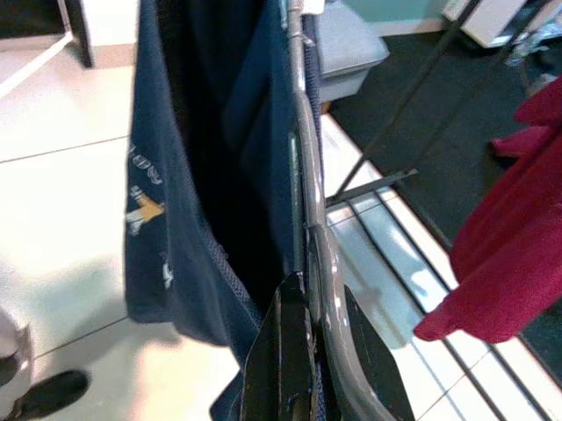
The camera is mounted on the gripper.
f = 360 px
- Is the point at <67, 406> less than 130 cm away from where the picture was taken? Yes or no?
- yes
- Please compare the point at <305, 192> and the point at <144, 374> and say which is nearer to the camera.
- the point at <305, 192>
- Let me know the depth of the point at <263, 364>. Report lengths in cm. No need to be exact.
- 7 cm
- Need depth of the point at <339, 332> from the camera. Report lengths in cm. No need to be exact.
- 7 cm
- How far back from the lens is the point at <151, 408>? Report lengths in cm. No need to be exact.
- 72 cm
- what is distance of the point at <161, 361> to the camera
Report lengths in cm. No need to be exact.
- 76 cm
